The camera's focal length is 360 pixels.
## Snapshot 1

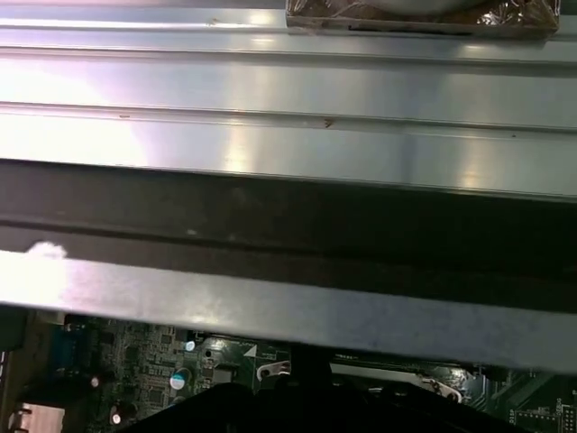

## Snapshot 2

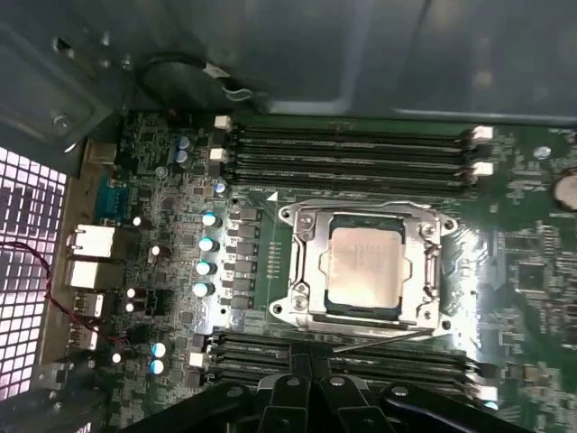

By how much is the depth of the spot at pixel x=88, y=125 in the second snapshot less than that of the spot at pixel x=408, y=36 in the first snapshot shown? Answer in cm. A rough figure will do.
4 cm
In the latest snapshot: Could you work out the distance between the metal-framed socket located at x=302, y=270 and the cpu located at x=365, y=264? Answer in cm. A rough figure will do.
4 cm
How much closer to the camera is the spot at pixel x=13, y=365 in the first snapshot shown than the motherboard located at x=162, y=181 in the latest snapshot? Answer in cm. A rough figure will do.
6 cm
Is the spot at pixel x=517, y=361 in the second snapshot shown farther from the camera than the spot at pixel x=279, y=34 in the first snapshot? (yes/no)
no
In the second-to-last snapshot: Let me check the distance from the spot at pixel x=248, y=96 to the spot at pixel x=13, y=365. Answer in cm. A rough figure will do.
19 cm
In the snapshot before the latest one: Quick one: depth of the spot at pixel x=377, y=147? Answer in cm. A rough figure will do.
22 cm
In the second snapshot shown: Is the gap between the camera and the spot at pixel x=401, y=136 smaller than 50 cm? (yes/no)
yes
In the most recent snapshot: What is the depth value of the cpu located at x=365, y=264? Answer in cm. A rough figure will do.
20 cm
